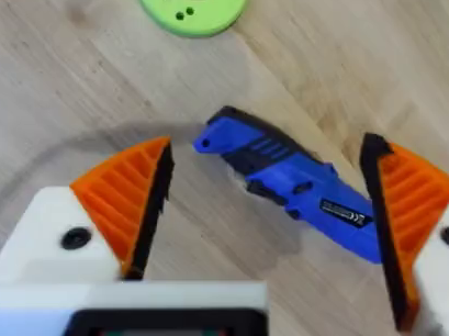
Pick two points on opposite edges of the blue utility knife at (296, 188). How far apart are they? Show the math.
Real size: about 4.3 cm
Edges: (283, 207), (316, 160)
Size in the image = sqrt((316 - 283)^2 + (207 - 160)^2) = 57 px
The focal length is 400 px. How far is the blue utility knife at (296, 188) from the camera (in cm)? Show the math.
Distance = focal length * real size / size in the image = 400 * 4.3 / 57 = 30.2 cm
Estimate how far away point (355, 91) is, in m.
0.373
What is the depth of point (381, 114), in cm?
38.3
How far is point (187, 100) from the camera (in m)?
0.324
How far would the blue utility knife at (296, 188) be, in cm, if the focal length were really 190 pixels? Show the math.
Distance = focal length * real size / size in the image = 190 * 4.3 / 57 = 14.3 cm
